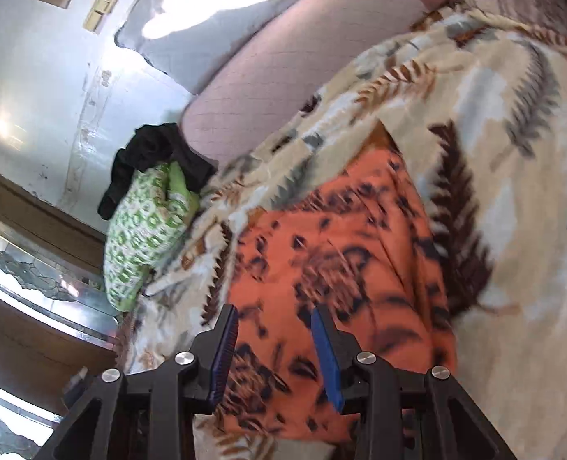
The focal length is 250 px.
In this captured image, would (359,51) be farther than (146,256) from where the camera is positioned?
No

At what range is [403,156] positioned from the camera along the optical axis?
0.856 feet

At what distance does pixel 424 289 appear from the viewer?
150 millimetres

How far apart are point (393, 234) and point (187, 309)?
42.6 centimetres

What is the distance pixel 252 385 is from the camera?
180mm

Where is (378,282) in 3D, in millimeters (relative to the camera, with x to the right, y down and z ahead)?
(64, 34, 158)

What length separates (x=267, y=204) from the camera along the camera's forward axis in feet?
1.35

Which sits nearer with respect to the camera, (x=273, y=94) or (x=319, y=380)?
(x=319, y=380)

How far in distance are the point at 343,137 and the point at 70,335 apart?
51.80 inches

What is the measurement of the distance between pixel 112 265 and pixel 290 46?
2.429ft

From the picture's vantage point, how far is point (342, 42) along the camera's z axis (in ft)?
1.20

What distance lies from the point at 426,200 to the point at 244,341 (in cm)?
22.0

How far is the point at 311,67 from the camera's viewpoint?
1.348 feet

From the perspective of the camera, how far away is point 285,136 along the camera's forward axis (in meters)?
0.48

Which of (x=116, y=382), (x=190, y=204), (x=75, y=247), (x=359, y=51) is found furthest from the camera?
(x=75, y=247)

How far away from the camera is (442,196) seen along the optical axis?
206 millimetres

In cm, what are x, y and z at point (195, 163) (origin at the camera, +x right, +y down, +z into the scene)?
(-21.3, -16.6, 58.0)

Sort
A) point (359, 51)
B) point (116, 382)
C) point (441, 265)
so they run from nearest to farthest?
point (116, 382) < point (441, 265) < point (359, 51)

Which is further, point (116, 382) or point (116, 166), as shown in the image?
point (116, 166)

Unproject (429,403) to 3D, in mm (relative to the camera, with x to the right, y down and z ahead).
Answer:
(47, 53, 56)

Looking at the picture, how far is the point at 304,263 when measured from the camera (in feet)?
0.73

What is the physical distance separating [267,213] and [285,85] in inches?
11.52

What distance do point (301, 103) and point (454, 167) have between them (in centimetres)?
34.5
